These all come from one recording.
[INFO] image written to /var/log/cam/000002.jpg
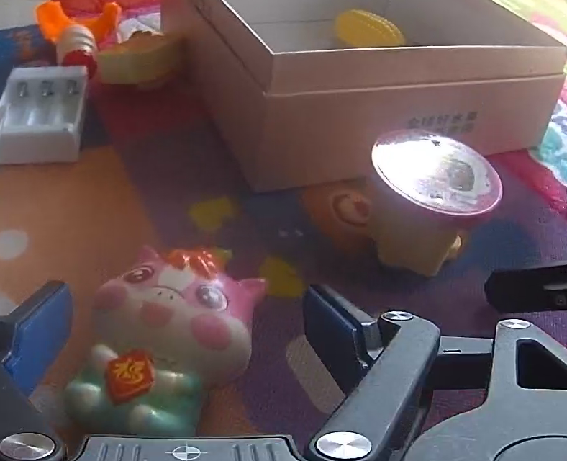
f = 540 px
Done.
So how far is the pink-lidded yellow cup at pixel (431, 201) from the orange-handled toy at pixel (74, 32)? 24.3cm
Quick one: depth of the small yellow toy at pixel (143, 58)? 28.1cm or so.
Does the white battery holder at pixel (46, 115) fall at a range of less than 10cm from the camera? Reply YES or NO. NO
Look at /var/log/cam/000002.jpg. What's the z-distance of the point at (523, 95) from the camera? I'd say 27.5cm.
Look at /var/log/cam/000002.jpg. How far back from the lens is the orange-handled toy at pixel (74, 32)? Close to 30.2cm.
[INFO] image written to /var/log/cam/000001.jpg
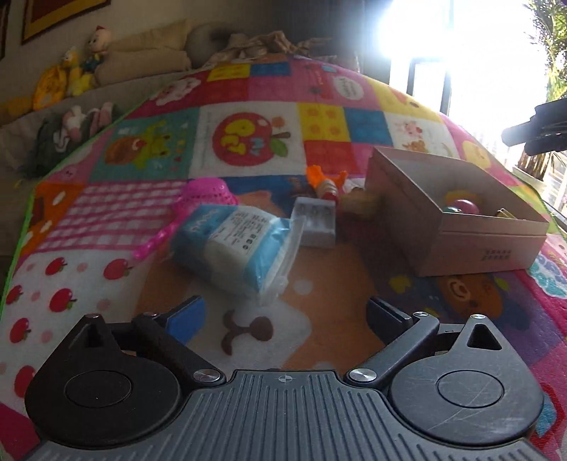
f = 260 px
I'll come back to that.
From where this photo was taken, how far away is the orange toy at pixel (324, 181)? 33.8cm.
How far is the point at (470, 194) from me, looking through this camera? The camera is 36.3cm from the point at (470, 194).
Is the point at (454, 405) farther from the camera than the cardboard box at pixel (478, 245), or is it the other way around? The cardboard box at pixel (478, 245) is farther.
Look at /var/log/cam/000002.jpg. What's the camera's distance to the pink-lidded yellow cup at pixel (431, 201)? Estimated at 18.7cm.
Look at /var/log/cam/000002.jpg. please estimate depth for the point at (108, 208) Roughly 22.5cm.
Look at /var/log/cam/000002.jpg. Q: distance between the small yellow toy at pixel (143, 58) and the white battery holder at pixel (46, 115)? I get 6.4cm.
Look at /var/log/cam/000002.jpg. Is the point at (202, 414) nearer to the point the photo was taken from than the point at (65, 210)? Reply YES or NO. YES
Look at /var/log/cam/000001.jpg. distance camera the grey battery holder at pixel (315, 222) It's about 28.2cm away.
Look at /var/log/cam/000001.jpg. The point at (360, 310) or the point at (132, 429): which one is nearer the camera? It's the point at (132, 429).
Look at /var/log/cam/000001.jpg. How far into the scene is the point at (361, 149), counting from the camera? Around 48.7cm.
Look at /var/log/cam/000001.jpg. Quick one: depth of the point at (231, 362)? Roughly 15.4cm from the viewpoint.
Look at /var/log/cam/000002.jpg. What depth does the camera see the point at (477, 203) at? Its depth is about 19.1cm.
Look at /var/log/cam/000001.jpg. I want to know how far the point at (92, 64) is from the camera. About 85.3cm.
